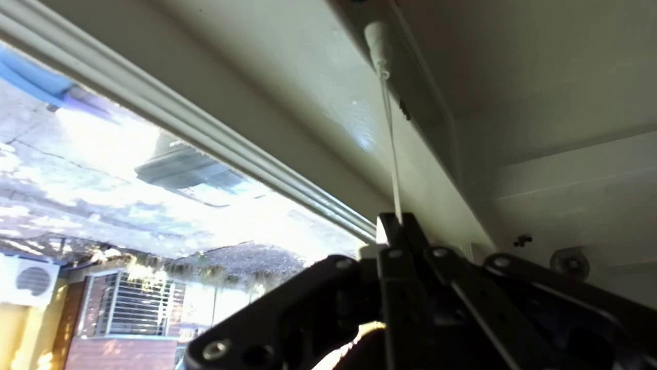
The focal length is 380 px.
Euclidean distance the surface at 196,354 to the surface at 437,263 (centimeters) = 7.6
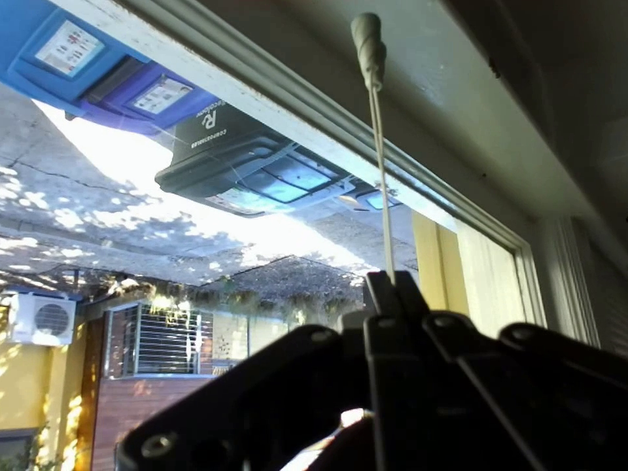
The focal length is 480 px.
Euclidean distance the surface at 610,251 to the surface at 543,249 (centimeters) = 27.3
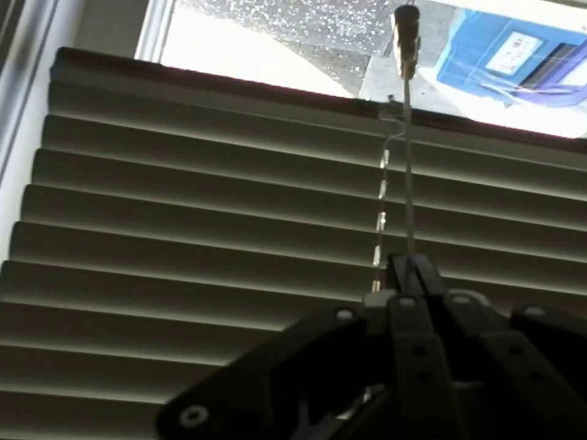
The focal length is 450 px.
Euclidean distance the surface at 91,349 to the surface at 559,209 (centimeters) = 26.4
